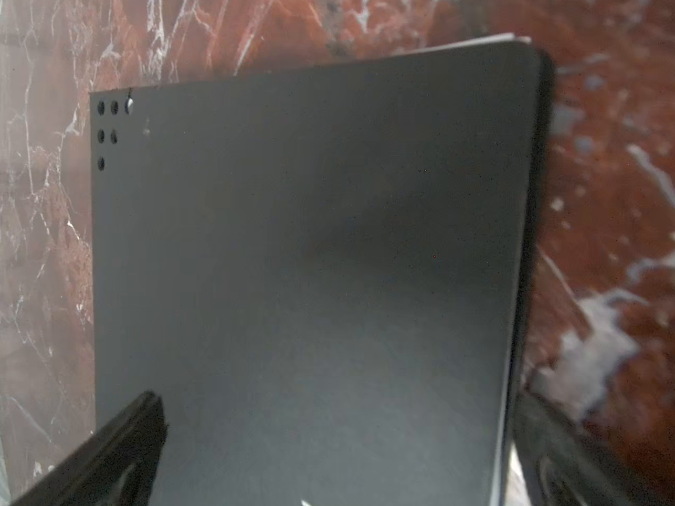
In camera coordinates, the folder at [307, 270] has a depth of 0.13 m.
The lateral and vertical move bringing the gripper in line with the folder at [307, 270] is 0.01 m to the left and 0.01 m up.
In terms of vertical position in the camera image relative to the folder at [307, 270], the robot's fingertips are further down.
